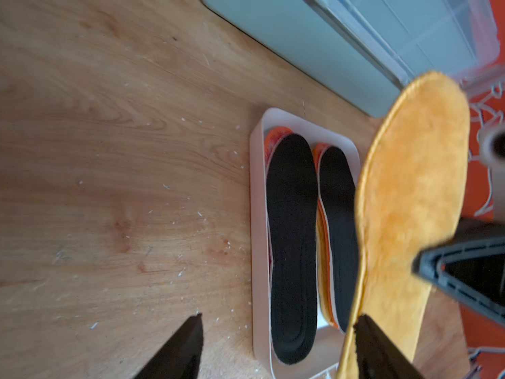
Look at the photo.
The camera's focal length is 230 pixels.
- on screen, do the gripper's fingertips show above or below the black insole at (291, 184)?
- Below
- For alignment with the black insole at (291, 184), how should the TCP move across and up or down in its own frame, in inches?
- Right 0.7 inches, down 0.8 inches
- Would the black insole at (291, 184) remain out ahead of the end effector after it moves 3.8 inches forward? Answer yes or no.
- Yes
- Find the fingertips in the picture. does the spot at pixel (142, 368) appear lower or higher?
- Lower
